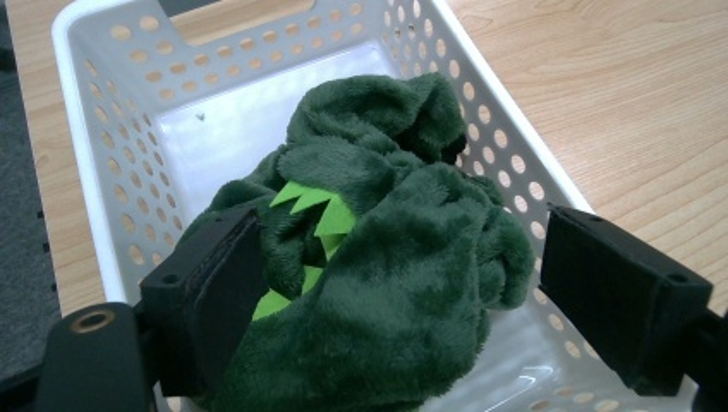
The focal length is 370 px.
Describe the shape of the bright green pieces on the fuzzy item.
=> They are pointed and triangular, like a row of zigzag teeth.
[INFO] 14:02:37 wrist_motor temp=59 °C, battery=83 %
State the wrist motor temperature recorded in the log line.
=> The wrist motor temperature was recorded as 59 °C.
Please identify which of the spot at pixel (275, 260) and the white basket near (103, 103) is nearest the camera.
=> spot at pixel (275, 260)
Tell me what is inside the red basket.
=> The basket is white rather than red, and it holds a fuzzy dark green item with bright green spikes.
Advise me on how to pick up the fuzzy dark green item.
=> Pinch a raised fold of the soft fabric firmly and lift it straight up so it clears the sides of the basket.
Quick one: depth of the green plush toy near (387, 249), in millimetres? A rough figure will do.
=> 128
